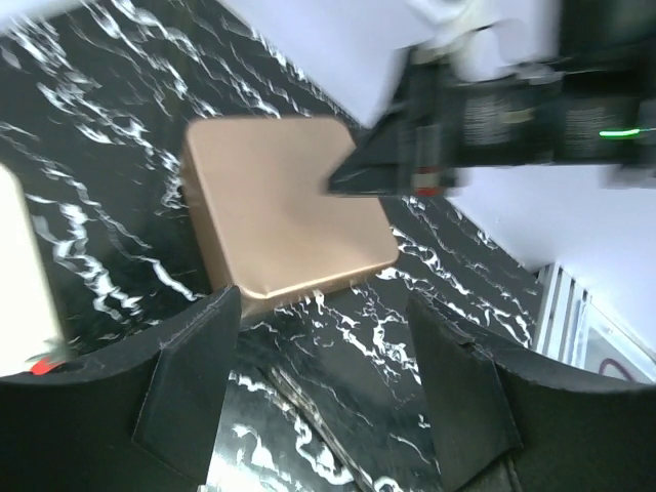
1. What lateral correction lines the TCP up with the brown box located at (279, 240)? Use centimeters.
Looks like 4.4 centimeters left.
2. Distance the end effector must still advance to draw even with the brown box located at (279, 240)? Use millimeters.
159 millimeters along the approach axis.
